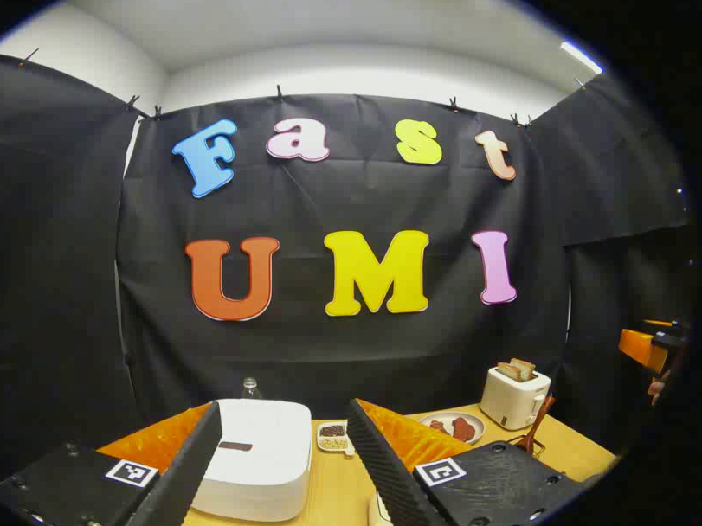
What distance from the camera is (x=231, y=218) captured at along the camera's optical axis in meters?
0.86

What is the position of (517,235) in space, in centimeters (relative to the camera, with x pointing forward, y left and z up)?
(99.0, -69.5, 13.9)

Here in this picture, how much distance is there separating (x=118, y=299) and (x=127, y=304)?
44mm

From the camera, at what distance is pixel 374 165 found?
3.114 feet

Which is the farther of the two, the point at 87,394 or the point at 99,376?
the point at 99,376

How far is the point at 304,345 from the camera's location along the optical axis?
0.83 meters

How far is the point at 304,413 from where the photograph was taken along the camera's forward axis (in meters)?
0.45

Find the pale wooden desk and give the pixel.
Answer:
[331,514]

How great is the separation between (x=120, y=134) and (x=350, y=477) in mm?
1495

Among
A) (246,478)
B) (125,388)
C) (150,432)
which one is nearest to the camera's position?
(150,432)

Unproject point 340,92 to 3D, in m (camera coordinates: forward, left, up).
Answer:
(1.023, -0.003, 0.873)

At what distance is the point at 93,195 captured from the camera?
0.62 m

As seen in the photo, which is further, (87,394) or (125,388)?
(125,388)

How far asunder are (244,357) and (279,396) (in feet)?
0.63

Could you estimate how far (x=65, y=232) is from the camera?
1.666ft

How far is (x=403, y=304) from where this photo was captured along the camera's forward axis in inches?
35.15

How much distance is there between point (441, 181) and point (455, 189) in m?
0.07

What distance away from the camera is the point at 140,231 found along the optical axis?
77.2 cm
